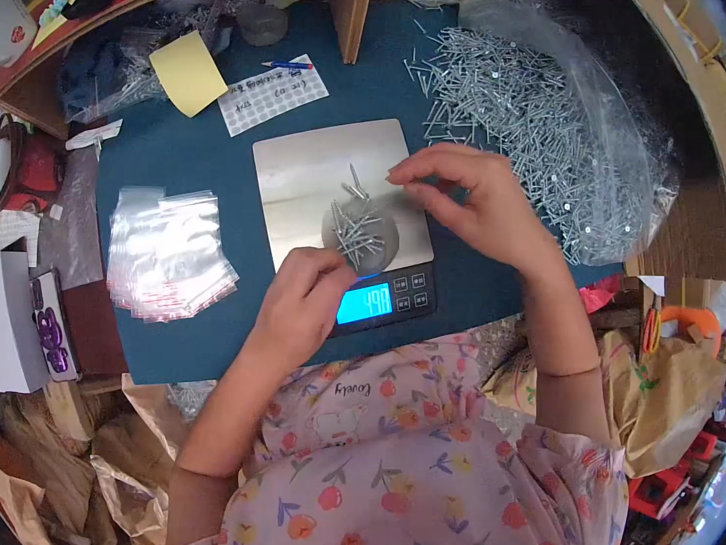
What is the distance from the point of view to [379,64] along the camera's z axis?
0.331 m

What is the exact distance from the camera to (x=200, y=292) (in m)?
0.301

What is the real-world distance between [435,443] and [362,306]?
160 mm

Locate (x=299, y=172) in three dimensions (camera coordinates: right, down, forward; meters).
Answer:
(-0.062, -0.099, 0.286)

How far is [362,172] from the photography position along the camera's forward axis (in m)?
0.294

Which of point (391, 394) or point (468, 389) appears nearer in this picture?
point (391, 394)

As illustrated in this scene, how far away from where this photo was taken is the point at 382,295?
32.2cm

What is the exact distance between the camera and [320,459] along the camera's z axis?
0.751 feet

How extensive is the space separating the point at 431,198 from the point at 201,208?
0.805 feet

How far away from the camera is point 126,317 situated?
286 millimetres

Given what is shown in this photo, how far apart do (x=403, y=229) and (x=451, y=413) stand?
0.220 meters

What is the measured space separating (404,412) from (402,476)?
4.08 inches

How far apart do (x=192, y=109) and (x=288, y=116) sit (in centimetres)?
11.9

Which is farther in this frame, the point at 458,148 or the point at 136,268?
the point at 136,268

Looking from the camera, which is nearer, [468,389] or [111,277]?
[111,277]

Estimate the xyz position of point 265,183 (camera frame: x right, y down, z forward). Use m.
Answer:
(-0.096, -0.088, 0.280)

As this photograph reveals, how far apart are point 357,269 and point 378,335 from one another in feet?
0.319

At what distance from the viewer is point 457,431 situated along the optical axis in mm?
257

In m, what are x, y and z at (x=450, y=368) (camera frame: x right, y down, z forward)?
(0.120, 0.129, 0.384)

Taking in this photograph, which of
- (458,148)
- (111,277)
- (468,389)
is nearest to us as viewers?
(458,148)

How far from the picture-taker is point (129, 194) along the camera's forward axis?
11.07 inches

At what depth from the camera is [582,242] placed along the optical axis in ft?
1.196

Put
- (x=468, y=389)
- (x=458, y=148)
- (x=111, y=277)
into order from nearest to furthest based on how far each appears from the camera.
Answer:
(x=458, y=148) → (x=111, y=277) → (x=468, y=389)
